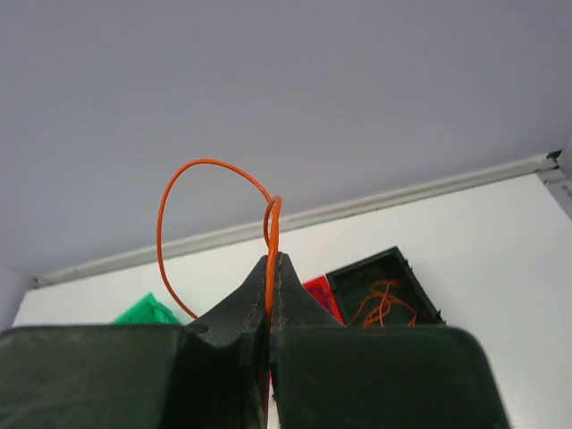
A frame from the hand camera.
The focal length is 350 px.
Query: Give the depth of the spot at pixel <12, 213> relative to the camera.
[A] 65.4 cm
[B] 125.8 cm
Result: [A] 65.4 cm
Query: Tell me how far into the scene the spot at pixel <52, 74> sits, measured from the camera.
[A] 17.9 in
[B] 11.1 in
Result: [A] 17.9 in
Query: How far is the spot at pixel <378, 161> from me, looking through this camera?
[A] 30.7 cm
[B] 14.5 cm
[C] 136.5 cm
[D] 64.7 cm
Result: [D] 64.7 cm
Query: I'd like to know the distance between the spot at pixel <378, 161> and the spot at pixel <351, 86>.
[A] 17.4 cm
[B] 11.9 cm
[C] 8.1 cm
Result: [A] 17.4 cm
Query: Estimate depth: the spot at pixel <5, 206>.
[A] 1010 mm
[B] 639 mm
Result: [B] 639 mm
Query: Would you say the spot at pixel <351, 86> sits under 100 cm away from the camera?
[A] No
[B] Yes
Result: [B] Yes
